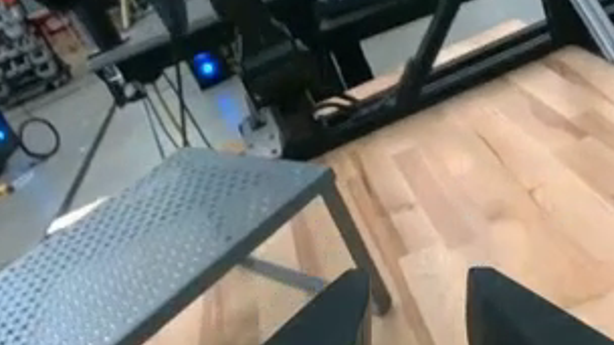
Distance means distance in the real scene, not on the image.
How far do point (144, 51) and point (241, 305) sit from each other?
28.30 inches

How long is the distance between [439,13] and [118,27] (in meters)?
0.760

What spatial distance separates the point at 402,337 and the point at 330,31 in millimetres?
739

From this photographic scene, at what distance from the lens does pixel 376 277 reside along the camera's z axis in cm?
51.7

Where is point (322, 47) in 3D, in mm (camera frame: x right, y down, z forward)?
(29, -218, 1145)

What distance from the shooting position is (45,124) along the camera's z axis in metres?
5.011

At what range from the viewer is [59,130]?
4961 millimetres

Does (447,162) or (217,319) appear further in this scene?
(447,162)

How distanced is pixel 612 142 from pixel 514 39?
28.6 cm

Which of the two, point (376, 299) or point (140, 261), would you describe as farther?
point (376, 299)

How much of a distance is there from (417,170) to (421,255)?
0.150 meters

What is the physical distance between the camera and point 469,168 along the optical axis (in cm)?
65.1

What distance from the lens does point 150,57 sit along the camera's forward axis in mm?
1208

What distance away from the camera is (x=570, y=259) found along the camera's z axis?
18.76 inches

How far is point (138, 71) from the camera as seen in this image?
122.8 centimetres

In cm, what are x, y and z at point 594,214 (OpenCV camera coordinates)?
(23.1, 3.4, 50.8)

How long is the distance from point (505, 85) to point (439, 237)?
0.292 metres

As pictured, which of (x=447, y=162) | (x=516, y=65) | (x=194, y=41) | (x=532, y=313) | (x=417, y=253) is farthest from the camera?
(x=194, y=41)

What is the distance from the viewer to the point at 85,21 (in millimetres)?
1216

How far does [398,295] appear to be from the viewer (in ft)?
1.726

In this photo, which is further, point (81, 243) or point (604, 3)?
point (604, 3)

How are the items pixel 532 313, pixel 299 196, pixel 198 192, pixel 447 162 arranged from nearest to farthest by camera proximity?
pixel 532 313
pixel 299 196
pixel 198 192
pixel 447 162

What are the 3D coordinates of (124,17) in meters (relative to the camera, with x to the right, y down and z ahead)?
(-0.368, -0.316, 1.366)
